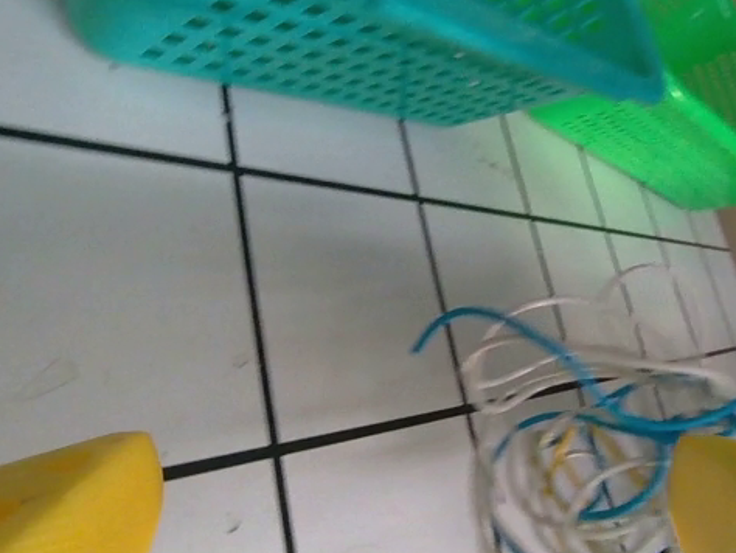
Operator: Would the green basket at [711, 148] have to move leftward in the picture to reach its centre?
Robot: yes
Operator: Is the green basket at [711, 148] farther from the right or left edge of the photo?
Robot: left
